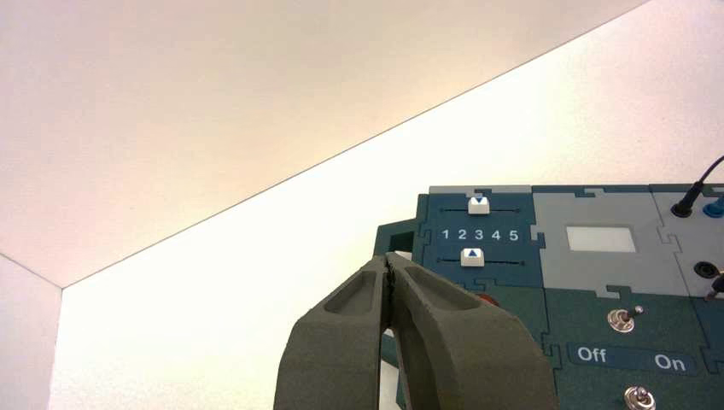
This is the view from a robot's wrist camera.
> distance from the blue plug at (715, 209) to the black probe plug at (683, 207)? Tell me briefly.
It's about 24 mm.
